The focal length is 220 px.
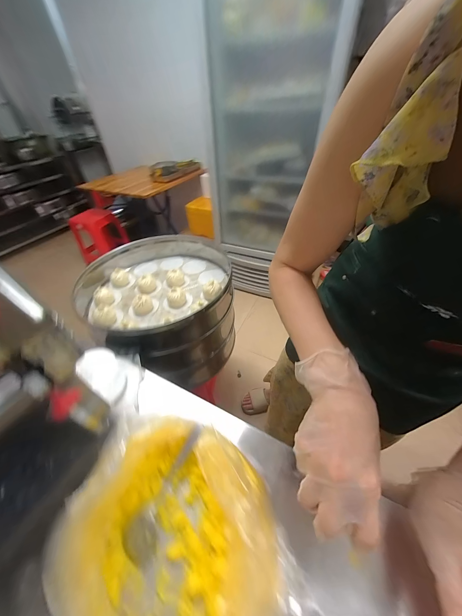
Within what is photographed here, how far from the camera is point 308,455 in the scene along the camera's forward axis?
0.750 ft

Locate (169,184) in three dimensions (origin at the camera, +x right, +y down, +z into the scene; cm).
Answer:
(-46.8, -93.5, 160.4)

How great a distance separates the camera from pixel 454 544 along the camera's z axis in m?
0.242

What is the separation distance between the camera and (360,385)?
236 millimetres

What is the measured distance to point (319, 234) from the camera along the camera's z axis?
0.915ft

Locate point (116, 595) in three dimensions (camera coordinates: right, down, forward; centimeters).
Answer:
(-13.2, 32.8, 24.9)

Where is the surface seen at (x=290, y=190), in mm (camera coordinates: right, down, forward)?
(343, -691, 1269)

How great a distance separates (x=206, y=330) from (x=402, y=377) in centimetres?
46.3

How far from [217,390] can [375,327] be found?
94.3 cm

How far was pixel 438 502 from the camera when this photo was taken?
0.273 metres

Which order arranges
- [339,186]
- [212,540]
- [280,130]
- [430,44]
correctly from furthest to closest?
[280,130] > [212,540] > [339,186] > [430,44]

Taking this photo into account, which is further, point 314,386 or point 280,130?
point 280,130

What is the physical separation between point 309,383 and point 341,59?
1.258 meters

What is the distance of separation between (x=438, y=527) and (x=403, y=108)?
414mm

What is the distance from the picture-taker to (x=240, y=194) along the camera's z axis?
1427 millimetres

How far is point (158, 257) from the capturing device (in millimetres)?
945

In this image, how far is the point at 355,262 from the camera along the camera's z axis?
447mm

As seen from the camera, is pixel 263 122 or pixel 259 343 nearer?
pixel 263 122

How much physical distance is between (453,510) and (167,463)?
1.179ft

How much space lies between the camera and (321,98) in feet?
3.411

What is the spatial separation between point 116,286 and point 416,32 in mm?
864

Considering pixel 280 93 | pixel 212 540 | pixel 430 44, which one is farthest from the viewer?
pixel 280 93

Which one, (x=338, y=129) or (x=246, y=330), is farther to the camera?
(x=246, y=330)
